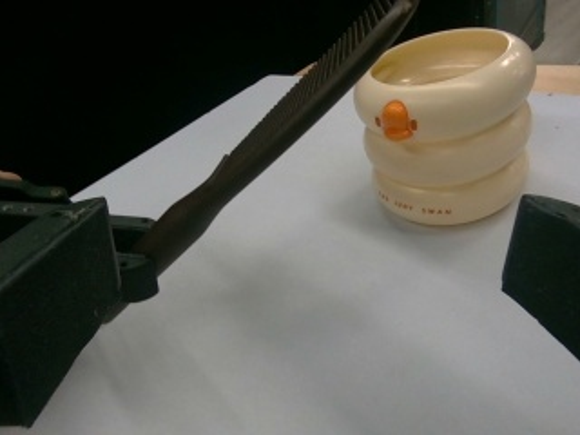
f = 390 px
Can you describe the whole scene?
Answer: A dark comb with a long handle slants across the left side of the view, next to a dark gripper finger, over a white tabletop. A glossy cream container with an orange beak-like detail stands on the table to the right. The other gripper finger shows at the right edge, and the background is mostly black.
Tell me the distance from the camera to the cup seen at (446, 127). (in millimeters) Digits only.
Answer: 213
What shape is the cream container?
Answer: It is round and looks like three thick rings stacked on top of each other.
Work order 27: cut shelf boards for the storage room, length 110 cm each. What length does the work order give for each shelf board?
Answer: 110 cm
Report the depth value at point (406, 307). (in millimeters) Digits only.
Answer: 227
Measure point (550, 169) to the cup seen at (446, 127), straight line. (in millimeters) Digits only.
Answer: 119
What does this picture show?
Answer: It shows a robot gripper's view of a dark comb and a cream, ringed container on a white table.
